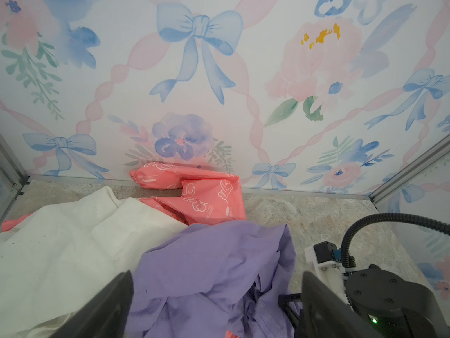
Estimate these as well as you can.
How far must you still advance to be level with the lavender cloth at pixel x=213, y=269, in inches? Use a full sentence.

The forward distance from the fingertips along the tool axis to the lavender cloth at pixel x=213, y=269 is 5.4 in.

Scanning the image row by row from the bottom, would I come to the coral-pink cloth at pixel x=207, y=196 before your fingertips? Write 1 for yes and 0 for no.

0.

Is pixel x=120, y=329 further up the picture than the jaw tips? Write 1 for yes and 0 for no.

0.

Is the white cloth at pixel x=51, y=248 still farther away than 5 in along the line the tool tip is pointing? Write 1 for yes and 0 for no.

1

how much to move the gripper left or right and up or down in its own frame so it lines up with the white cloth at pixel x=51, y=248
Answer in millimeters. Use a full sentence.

The alignment correction needed for the white cloth at pixel x=51, y=248 in the gripper's own frame is 276 mm left and 163 mm down.

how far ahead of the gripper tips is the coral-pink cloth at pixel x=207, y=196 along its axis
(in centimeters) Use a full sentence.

Along the tool axis, the coral-pink cloth at pixel x=207, y=196 sits beyond the tool tip by 28.4 cm.

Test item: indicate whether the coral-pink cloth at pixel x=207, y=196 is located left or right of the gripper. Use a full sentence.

With respect to the fingers, the coral-pink cloth at pixel x=207, y=196 is located on the left.

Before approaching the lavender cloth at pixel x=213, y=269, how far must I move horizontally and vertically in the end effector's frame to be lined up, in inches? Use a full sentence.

The sideways and vertical offset from the gripper's axis to the lavender cloth at pixel x=213, y=269 is 0.1 in left and 6.6 in down.

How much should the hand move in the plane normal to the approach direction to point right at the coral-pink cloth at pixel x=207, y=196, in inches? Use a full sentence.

To center the coral-pink cloth at pixel x=207, y=196 on the tool axis, the gripper moves 0.5 in left and 5.5 in down.

